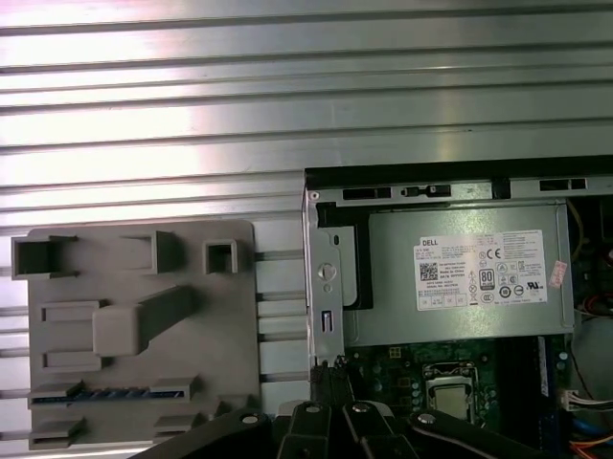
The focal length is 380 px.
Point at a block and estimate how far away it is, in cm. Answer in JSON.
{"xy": [221, 335], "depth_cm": 36.5}
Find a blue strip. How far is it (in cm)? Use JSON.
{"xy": [110, 392], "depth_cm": 35.1}
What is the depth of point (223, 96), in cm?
37.8
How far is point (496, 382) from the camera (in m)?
0.36
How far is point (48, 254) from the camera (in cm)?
36.0
